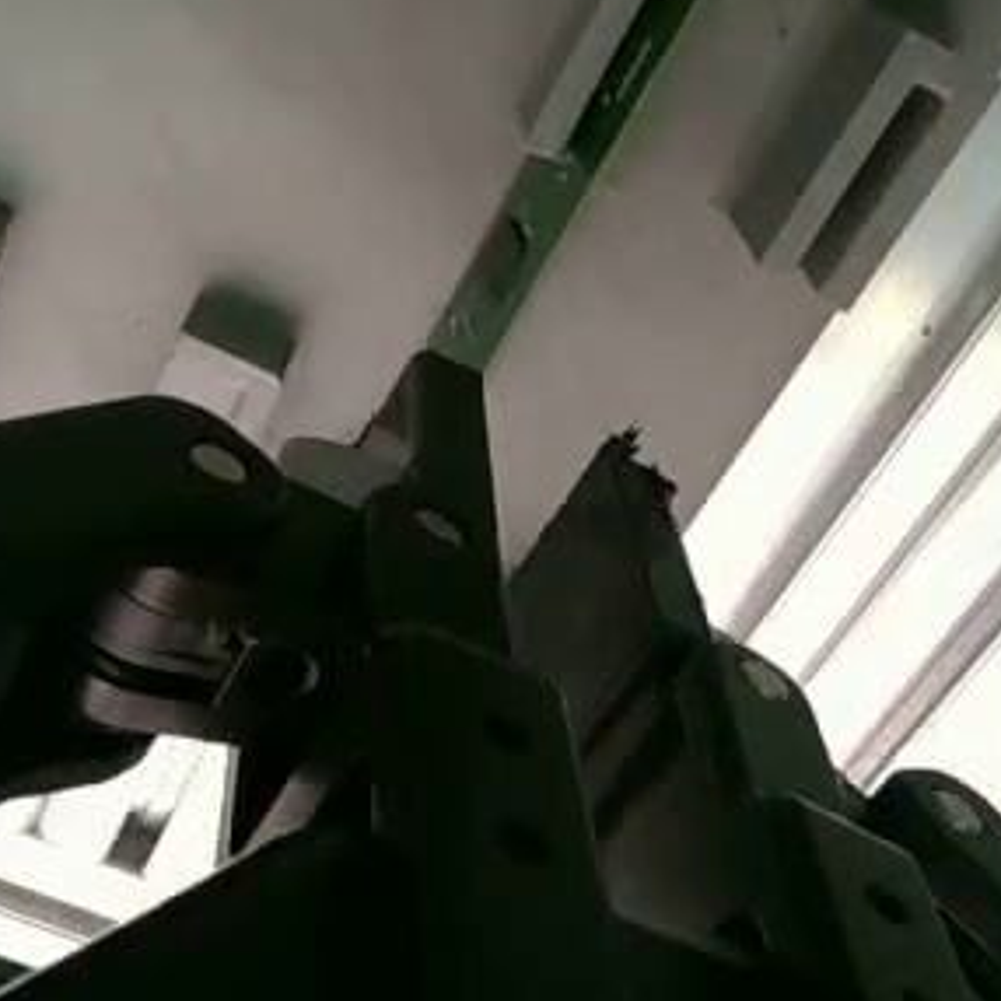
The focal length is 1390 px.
If a divider were set up midway between the grey holder block located at (890, 103) and the green strip, which compartment would the grey holder block located at (890, 103) end up in, from the camera's view: right or left? -> Right
Suppose a camera move to centre the grey holder block located at (890, 103) is too large. Which side of centre will the grey holder block located at (890, 103) end up on, left or right? -> Left
